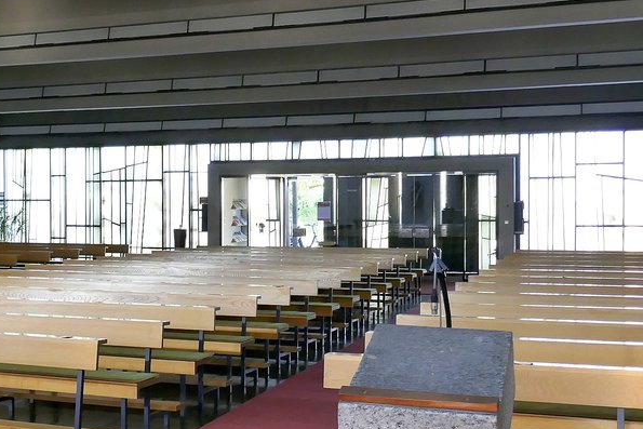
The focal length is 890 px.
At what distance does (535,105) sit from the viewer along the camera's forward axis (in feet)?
56.8

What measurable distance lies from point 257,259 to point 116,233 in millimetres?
9255

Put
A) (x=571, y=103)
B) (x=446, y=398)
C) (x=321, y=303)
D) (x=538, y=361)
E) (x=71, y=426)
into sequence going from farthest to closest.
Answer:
(x=571, y=103), (x=321, y=303), (x=71, y=426), (x=538, y=361), (x=446, y=398)

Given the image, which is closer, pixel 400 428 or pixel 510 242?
pixel 400 428

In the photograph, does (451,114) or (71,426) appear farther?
(451,114)

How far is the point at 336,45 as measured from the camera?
14277 millimetres

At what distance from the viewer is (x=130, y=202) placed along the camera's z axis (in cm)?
1986

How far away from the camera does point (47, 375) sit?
4.74 m

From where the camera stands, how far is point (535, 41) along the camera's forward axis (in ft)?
43.2

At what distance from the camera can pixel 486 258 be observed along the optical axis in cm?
1819

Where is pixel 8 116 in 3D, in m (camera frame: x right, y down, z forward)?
(-7.14, -2.25, 19.73)

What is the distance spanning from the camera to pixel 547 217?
59.1 feet

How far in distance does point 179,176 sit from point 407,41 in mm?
7453

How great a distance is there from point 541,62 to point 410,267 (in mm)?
3894

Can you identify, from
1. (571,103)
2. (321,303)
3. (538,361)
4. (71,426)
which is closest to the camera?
(538,361)

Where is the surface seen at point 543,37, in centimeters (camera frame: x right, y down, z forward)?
(310, -251, 1312)

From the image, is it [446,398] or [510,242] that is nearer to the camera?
[446,398]

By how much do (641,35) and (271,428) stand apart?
31.1 feet

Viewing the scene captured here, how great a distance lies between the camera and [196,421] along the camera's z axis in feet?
17.8

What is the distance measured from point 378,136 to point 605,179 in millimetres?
4366

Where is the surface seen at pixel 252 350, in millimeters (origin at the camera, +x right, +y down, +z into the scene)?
(-622, 1216, 7928)

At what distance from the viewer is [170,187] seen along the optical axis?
64.6 feet

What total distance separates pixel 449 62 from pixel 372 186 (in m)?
5.12
